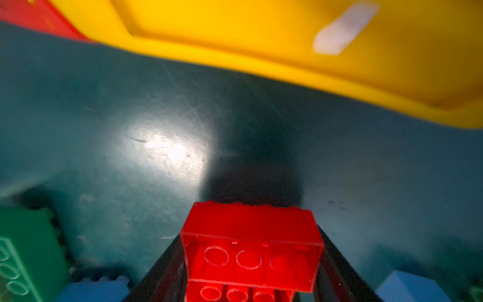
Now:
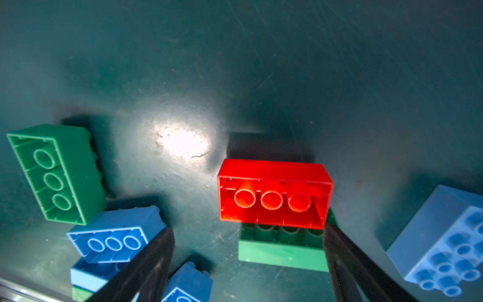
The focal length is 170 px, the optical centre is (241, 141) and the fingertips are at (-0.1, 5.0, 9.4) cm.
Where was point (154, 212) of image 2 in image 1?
[121, 288]
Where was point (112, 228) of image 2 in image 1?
out of view
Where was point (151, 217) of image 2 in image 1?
[116, 296]
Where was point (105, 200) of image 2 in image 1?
[69, 273]
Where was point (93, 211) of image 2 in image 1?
[55, 289]
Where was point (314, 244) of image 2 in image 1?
out of view
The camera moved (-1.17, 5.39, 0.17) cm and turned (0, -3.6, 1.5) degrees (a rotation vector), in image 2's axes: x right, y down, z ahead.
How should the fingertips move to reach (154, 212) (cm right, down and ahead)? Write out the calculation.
Same point in image 1: (121, 288)
Lens distortion: small
Without the rotation = (121, 288) rotated by (0, 3.6, -1.5) degrees = (140, 285)
Parallax in y = 285 - 212 = 73 px
Pixels from centre = 285 - 141 = 144 px
Depth = (focal length × move down - pixels from centre × move ahead) / parallax = (170 × 5.39 - 144 × 0.17) / 73 = (916.3 - 24.48) / 73 = 891.82 / 73 = 12.2 cm
Right of the camera ≈ -6.3 cm
Down from the camera ≈ 4.8 cm
From the fingertips = (right, down, depth) - fingertips = (-6.3, 4.8, 12.2) - (-0.1, 5.0, 9.4) = (-6.2, -0.2, 2.8) cm
Between the fingers? no
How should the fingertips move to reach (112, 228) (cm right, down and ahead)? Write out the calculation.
Same point in image 1: out of view, so can't triangulate
Depth by eye ≈ 12.0 cm
Right of the camera ≈ -9.2 cm
Down from the camera ≈ 5.8 cm
From the fingertips = (right, down, depth) - fingertips = (-9.2, 5.8, 12.0) - (-0.1, 5.0, 9.4) = (-9.1, 0.8, 2.6) cm
Between the fingers? no
